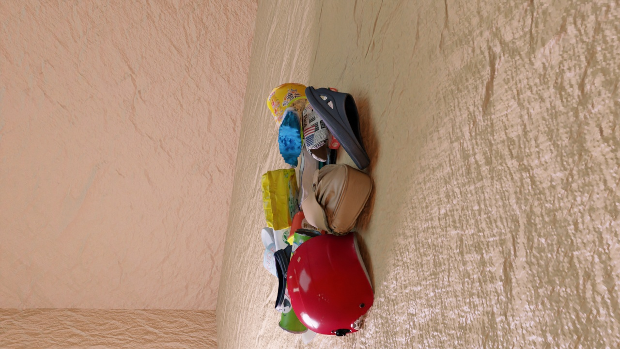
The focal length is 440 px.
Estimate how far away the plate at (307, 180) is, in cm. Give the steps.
Edges: (309, 152), (301, 207)
Actual size across the view ~ 14.9 cm
Size in the image = sqrt((309 - 301)**2 + (207 - 152)**2) = 56 px
Depth = focal length * actual size / size in the image = 440 * 14.9 / 56 = 117.1 cm
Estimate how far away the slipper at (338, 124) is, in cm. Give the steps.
Edges: (310, 86), (368, 166)
Actual size across the view ~ 21.2 cm
Size in the image = sqrt((368 - 310)**2 + (166 - 86)**2) = 99 px
Depth = focal length * actual size / size in the image = 440 * 21.2 / 99 = 94.2 cm
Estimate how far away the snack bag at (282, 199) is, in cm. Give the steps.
Edges: (277, 169), (283, 228)
Actual size across the view ~ 16.7 cm
Size in the image = sqrt((283 - 277)**2 + (228 - 169)**2) = 59 px
Depth = focal length * actual size / size in the image = 440 * 16.7 / 59 = 124.5 cm
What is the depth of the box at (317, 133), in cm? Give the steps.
Edges: (311, 106), (315, 159)
Actual size across the view ~ 13.2 cm
Size in the image = sqrt((315 - 311)**2 + (159 - 106)**2) = 53 px
Depth = focal length * actual size / size in the image = 440 * 13.2 / 53 = 109.6 cm
